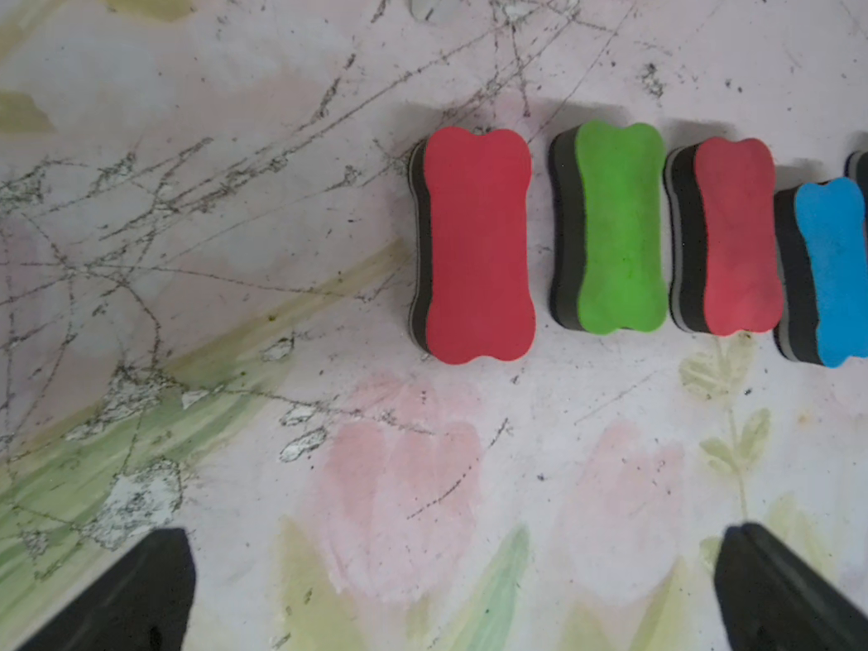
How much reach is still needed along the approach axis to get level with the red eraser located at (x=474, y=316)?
8.8 cm

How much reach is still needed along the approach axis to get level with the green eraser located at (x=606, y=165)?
12.5 cm

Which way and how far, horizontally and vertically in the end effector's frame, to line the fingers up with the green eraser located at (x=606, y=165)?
right: 5.3 cm / up: 2.3 cm

